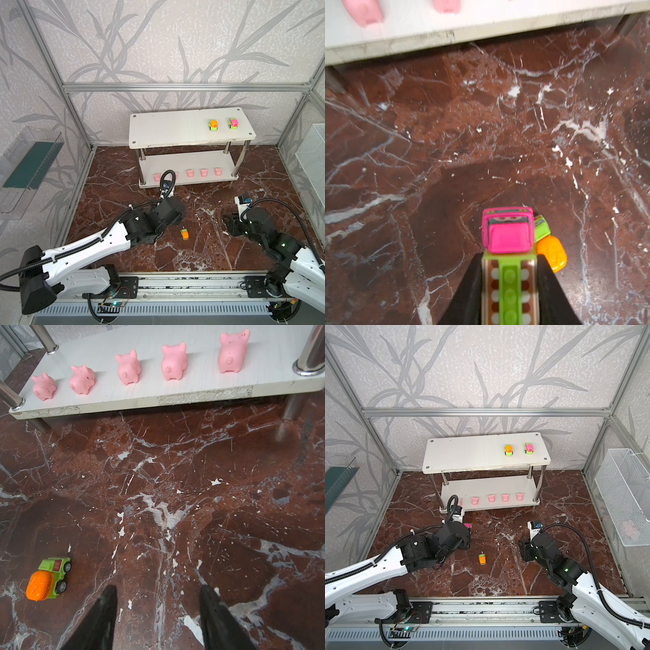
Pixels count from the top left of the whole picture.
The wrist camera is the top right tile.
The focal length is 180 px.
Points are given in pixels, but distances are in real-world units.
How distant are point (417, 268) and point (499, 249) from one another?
0.504ft

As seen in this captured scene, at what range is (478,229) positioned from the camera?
8.34 inches

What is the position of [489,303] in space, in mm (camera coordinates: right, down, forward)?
(1, 56, 79)

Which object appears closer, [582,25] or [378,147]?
[378,147]

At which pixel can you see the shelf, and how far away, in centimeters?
[451, 30], 21.0 centimeters

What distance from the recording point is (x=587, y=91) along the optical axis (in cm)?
26.7

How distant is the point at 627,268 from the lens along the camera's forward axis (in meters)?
0.197

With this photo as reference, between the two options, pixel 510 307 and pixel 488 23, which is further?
pixel 488 23

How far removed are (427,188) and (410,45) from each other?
149 millimetres

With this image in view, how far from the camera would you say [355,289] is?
0.198 metres

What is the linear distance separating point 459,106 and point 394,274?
0.194 meters

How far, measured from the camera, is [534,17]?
0.220 meters

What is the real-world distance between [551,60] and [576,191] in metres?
0.199

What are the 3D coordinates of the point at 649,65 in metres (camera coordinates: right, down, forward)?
(0.288, -0.161, 0.285)

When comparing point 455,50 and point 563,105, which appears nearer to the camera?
point 563,105

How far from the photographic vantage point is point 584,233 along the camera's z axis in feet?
0.684

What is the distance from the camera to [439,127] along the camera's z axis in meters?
0.247

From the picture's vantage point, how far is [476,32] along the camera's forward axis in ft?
0.715
